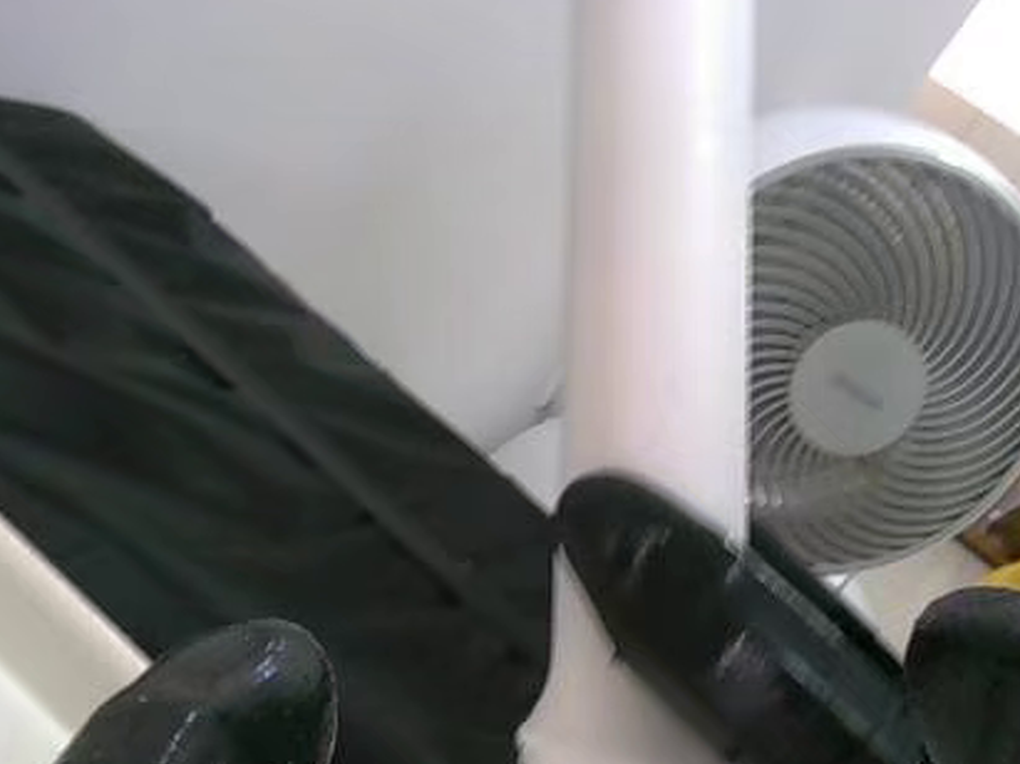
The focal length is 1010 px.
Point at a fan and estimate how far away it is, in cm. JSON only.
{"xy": [909, 311], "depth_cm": 54.8}
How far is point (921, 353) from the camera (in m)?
0.56
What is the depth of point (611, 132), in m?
0.21
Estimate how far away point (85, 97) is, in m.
0.54
